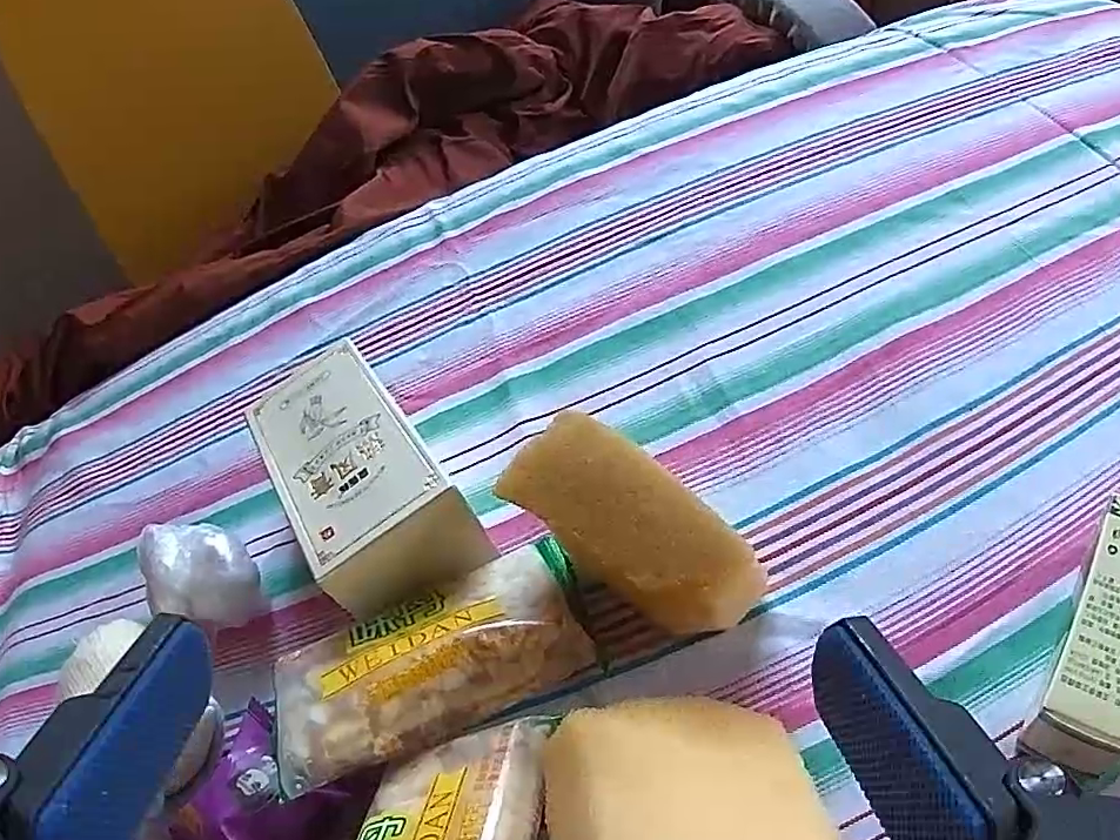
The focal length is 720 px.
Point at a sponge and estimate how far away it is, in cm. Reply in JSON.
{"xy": [621, 516], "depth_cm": 18.0}
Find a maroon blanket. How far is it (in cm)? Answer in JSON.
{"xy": [444, 113], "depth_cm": 54.1}
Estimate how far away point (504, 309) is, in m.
0.332
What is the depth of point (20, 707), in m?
0.272
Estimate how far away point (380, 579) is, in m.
0.219
